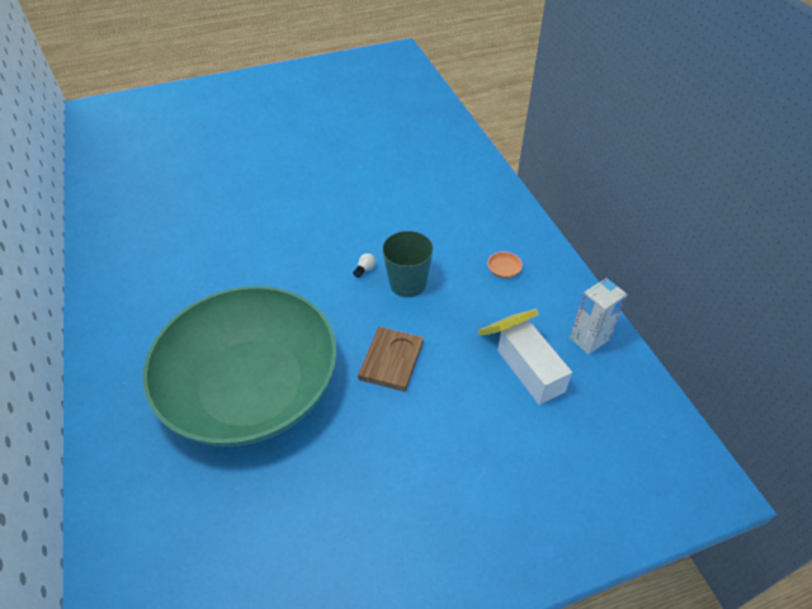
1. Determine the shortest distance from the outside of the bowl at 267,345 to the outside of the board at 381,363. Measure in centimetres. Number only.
3.9
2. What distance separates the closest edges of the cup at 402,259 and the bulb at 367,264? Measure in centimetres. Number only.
2.7
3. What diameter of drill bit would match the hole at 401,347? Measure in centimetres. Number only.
3.2
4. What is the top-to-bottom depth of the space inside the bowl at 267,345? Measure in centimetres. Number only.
5.4
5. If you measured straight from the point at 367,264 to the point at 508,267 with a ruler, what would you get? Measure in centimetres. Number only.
21.1
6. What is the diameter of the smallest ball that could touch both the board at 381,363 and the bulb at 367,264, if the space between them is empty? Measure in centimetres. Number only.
9.7
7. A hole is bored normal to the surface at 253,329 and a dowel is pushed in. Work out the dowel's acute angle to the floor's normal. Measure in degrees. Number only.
34
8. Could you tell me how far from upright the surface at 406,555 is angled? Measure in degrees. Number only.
90
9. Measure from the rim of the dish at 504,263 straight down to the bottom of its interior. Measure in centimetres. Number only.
0.8
